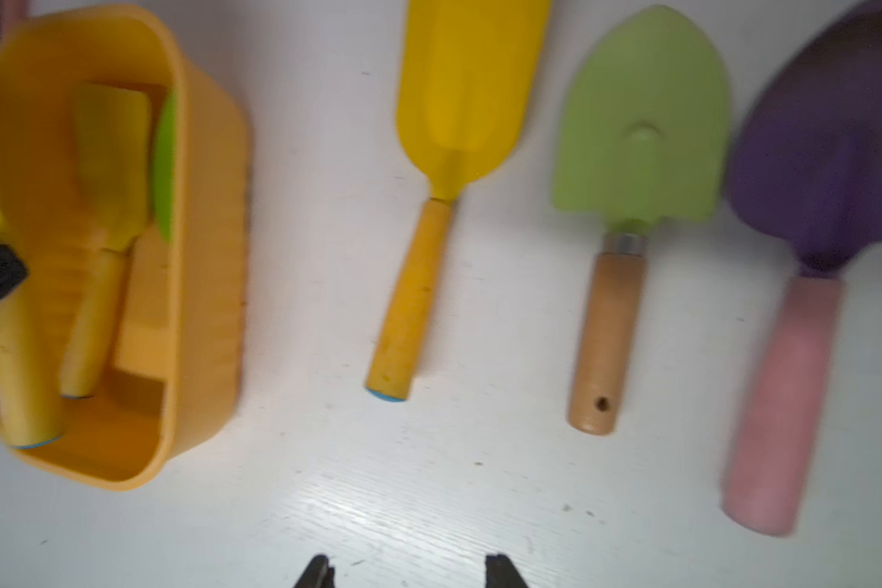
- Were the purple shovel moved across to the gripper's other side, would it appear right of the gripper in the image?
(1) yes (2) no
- (2) no
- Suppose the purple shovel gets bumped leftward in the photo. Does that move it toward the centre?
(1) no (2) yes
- (2) yes
